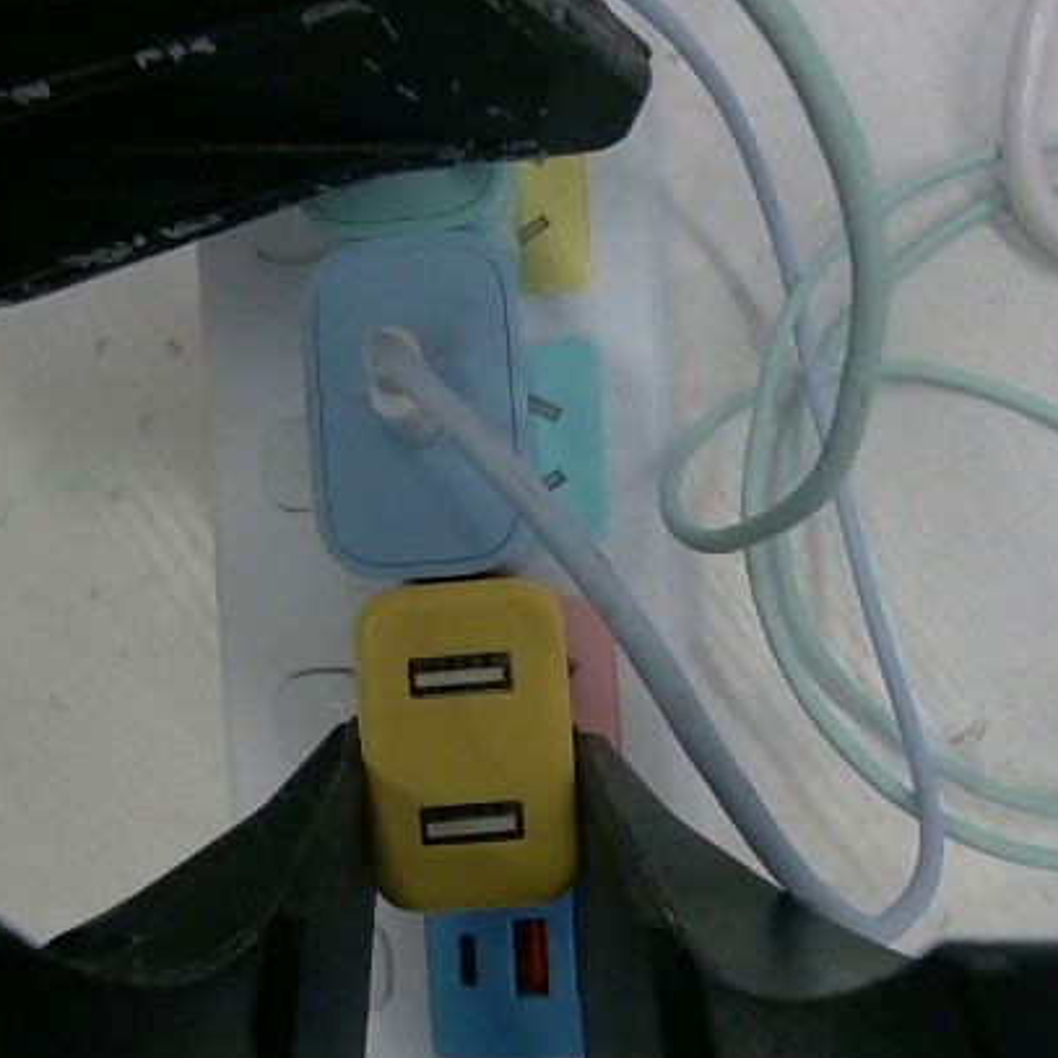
Q: How much jaw opening does the yellow charger @ [461, 661] require?
Options: 2.5 centimeters | 5.1 centimeters
A: 2.5 centimeters
Q: Can you measure the light blue plug @ [404, 510] to the yellow charger @ [461, 661]?
A: 2.1 centimeters
Q: Give the depth of the yellow charger @ [461, 661] relative to the camera.
Options: 5.7 centimeters | 12.3 centimeters | 8.3 centimeters
A: 12.3 centimeters
